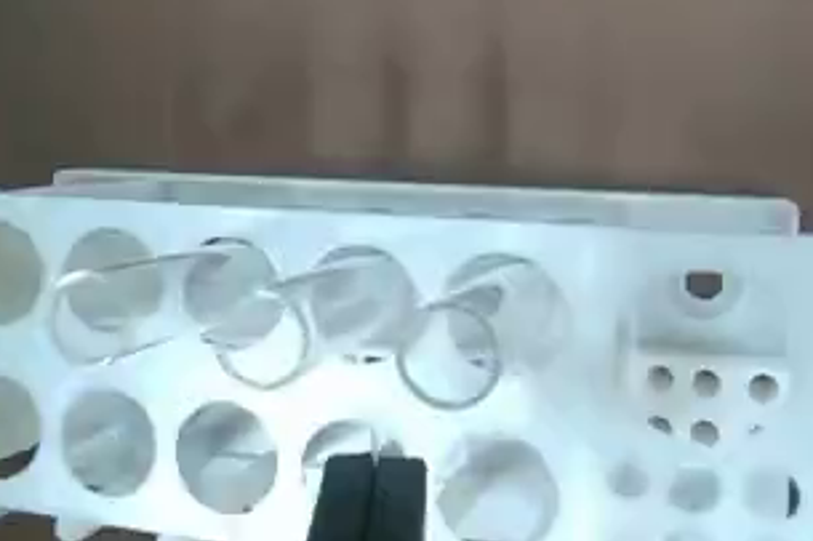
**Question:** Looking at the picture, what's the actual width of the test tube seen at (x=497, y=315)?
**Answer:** 18 millimeters

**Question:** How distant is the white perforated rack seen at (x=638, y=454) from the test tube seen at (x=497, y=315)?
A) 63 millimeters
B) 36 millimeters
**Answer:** B) 36 millimeters

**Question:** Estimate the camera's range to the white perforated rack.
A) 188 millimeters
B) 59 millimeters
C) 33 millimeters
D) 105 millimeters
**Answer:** A) 188 millimeters

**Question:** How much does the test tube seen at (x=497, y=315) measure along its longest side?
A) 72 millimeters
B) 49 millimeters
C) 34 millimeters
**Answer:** C) 34 millimeters

